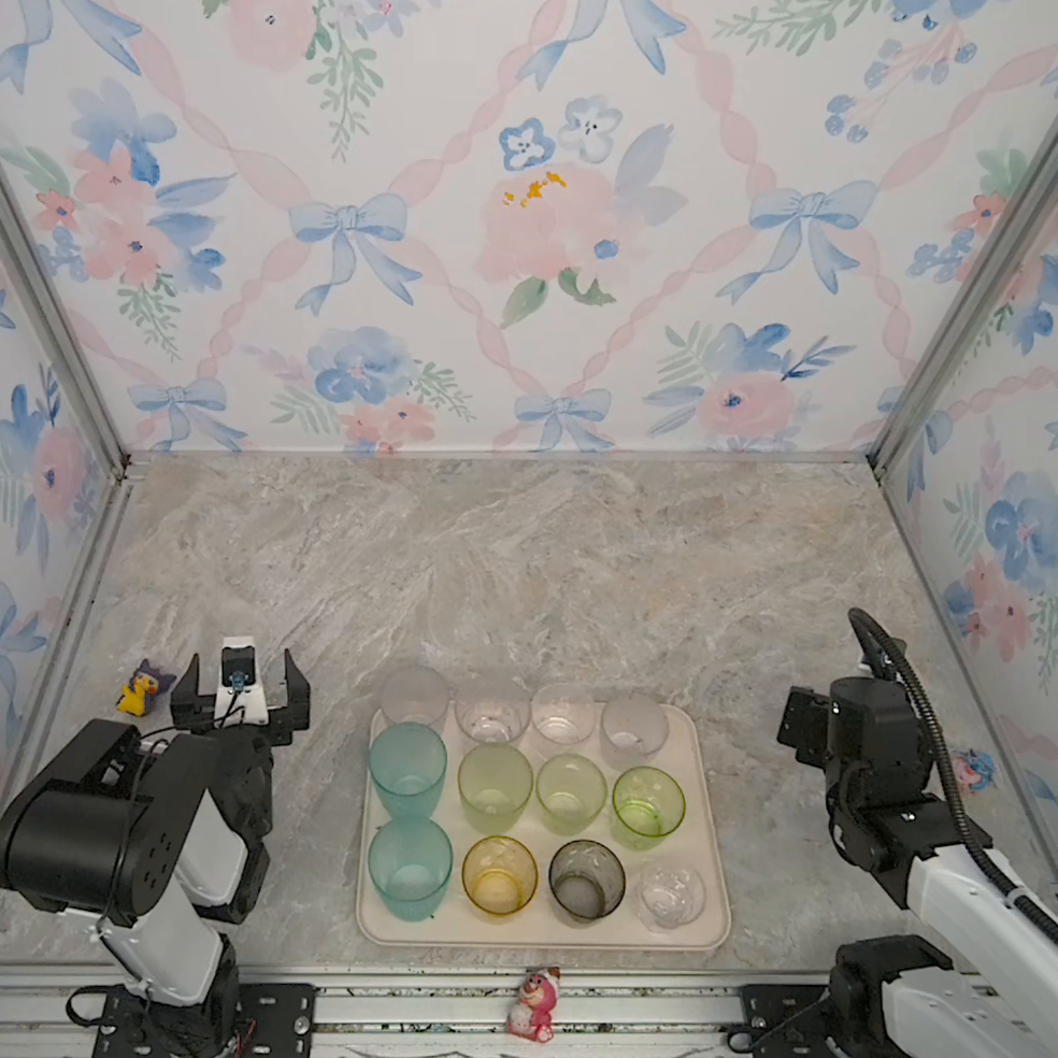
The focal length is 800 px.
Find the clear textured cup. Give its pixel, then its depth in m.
(412, 698), 0.948 m
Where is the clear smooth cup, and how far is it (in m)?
(488, 714), 0.961 m
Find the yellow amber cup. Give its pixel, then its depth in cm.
(501, 874), 84.0 cm
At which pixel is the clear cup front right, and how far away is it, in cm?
(690, 662), 102.1 cm
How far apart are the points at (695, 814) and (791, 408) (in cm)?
65.8
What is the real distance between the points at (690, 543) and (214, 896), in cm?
78.3
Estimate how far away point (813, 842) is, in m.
0.875
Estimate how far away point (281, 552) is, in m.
1.131
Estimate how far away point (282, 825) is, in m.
0.883
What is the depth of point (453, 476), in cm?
122.6
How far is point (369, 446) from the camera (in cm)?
128.2
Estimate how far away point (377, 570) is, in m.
1.112
